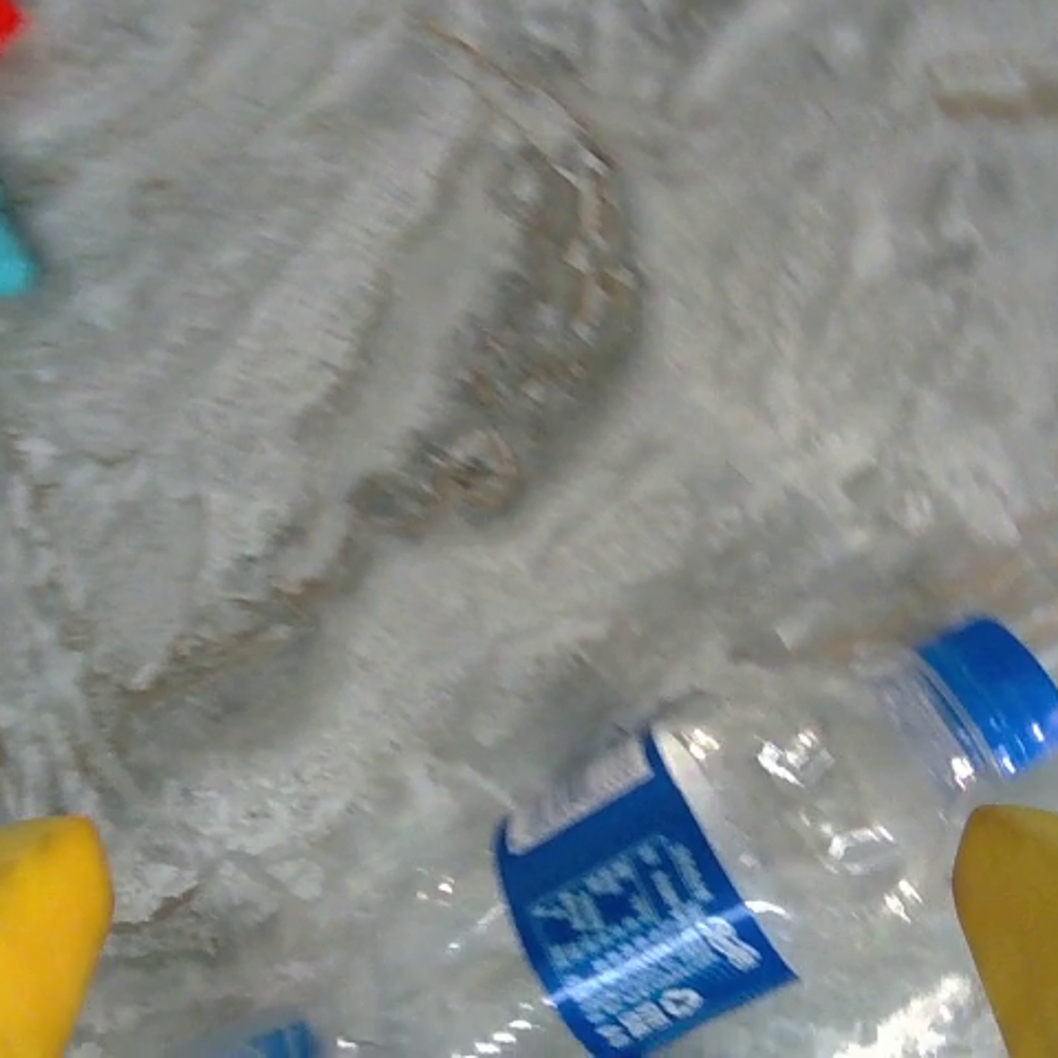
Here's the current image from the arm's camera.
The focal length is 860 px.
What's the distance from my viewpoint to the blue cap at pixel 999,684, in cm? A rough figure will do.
16cm
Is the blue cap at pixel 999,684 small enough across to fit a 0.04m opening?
Yes
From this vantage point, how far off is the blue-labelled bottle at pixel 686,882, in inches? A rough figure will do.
6in
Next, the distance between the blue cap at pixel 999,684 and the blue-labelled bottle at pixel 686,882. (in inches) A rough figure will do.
3in
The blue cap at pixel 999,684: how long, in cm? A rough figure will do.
3cm
